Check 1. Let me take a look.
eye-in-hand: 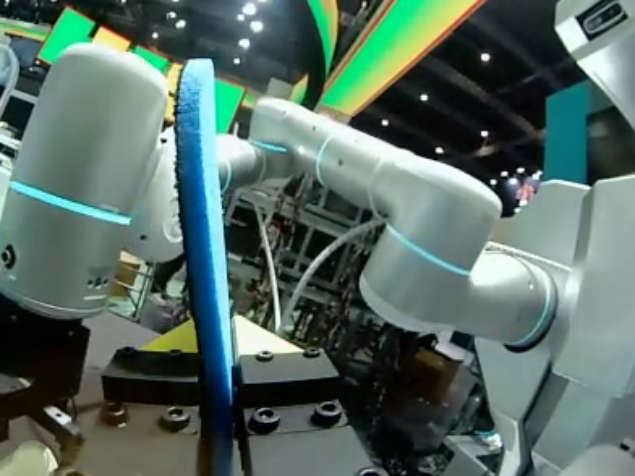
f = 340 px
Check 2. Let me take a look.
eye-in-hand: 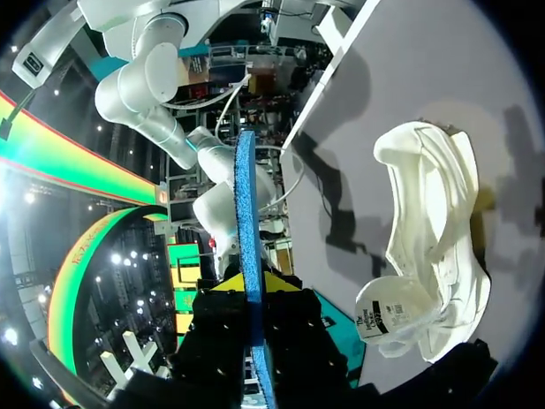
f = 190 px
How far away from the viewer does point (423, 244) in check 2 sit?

Looks like 0.5 ft.

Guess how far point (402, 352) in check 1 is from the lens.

Around 9.0 ft.

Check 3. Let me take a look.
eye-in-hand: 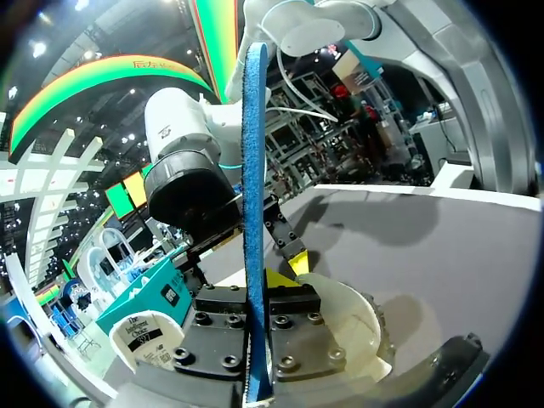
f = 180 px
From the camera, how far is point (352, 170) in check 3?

8.8 ft, roughly.

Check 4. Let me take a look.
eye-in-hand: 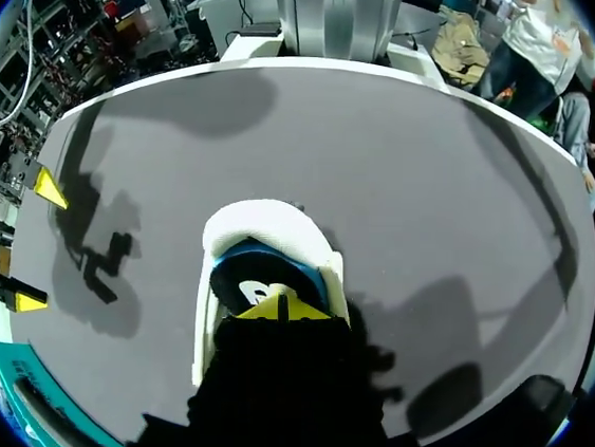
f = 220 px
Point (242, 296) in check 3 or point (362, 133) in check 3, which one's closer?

Point (242, 296) in check 3 sits closer.

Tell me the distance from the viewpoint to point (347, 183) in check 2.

The camera is 1.3 ft from point (347, 183) in check 2.

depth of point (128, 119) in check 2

1.0 ft.

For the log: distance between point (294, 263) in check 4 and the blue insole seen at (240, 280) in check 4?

Somewhere around 0.1 ft.

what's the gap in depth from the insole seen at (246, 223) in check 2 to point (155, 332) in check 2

About 13.9 ft.

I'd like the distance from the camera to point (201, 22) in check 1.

17.1 ft or so.

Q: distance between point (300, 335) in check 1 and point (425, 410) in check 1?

That's roughly 4.7 ft.

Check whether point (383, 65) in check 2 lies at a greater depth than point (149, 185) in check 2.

No

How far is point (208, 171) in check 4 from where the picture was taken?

Depth: 0.7 ft.

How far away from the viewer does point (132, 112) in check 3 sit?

Depth: 12.0 ft.

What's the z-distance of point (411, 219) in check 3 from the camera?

The depth is 0.8 ft.

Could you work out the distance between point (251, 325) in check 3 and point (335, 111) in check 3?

Close to 9.0 ft.

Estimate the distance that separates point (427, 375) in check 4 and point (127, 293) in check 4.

It comes to 1.1 ft.

